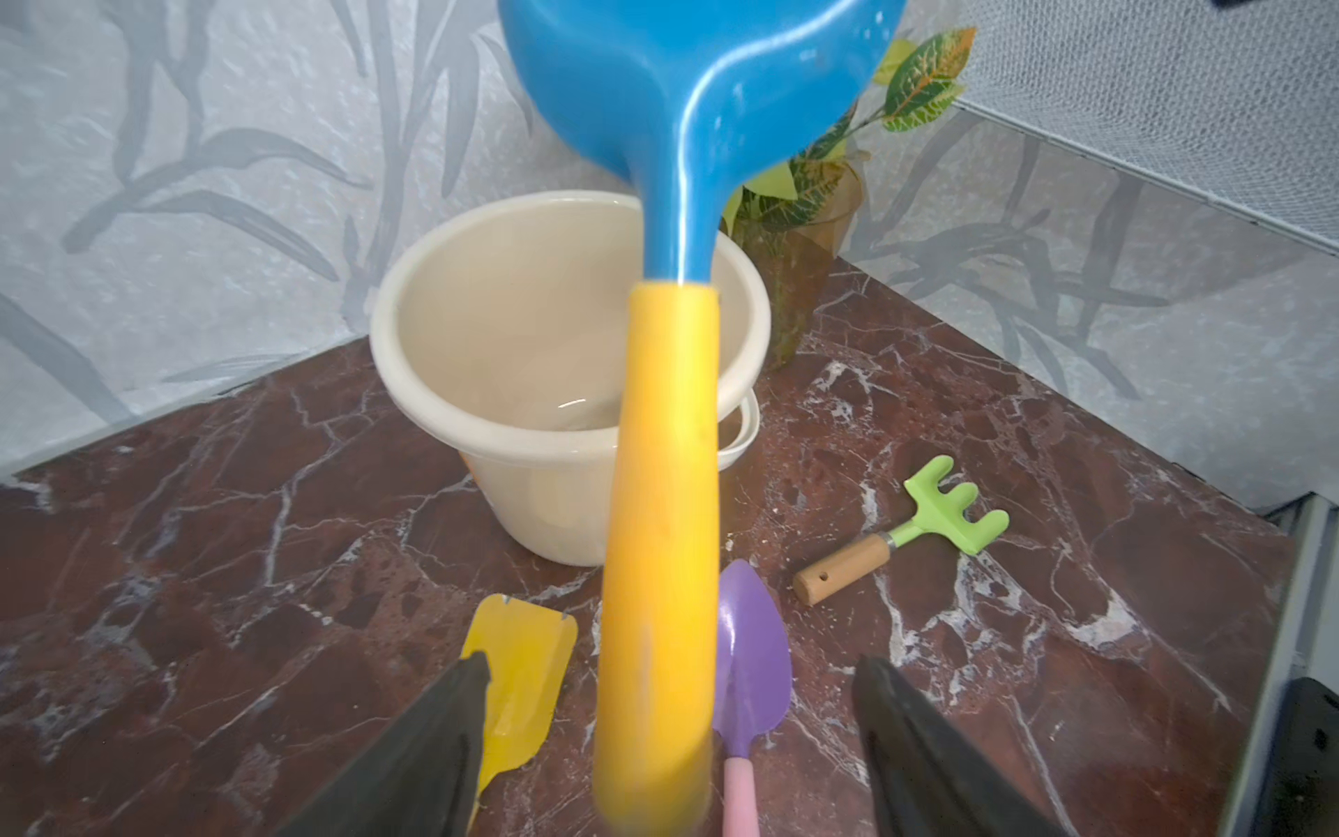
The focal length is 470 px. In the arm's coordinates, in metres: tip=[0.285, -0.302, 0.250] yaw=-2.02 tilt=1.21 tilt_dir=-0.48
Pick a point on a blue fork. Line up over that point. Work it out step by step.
Blue fork: pixel (664, 507)
Where the gripper would land: (667, 681)
Offset right in the picture: about -0.003 m
Offset up in the picture: about 0.016 m
Picture right, in the arm's axes = (cos(yaw), sin(yaw)) = (cos(-2.02), sin(-2.02)) = (-0.434, -0.901)
Picture up, in the arm's axes = (-sin(yaw), cos(yaw)) = (0.901, -0.434)
Move = offset right * picture right + offset up * picture up = -0.003 * (-0.434, -0.901) + 0.016 * (0.901, -0.434) = (0.016, -0.004) m
Target = tip + move = (0.285, -0.302) + (0.016, -0.004) = (0.301, -0.306) m
Length of the move = sqrt(0.016^2 + (-0.004)^2) = 0.016 m
Already lined up (within 0.02 m)? 0.016 < 0.02, so yes
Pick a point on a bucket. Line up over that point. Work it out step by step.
Bucket: pixel (535, 500)
Where the gripper would land: (667, 681)
Offset right in the picture: about -0.065 m
Offset up in the picture: about 0.115 m
Picture right, in the arm's axes = (cos(yaw), sin(yaw)) = (cos(-2.02), sin(-2.02)) = (-0.434, -0.901)
Picture up, in the arm's axes = (-sin(yaw), cos(yaw)) = (0.901, -0.434)
Move = offset right * picture right + offset up * picture up = -0.065 * (-0.434, -0.901) + 0.115 * (0.901, -0.434) = (0.132, 0.009) m
Target = tip + move = (0.285, -0.302) + (0.132, 0.009) = (0.417, -0.293) m
Length of the move = sqrt(0.132^2 + 0.009^2) = 0.132 m
Already lined up (within 0.02 m)? 0.132 >= 0.02, so no
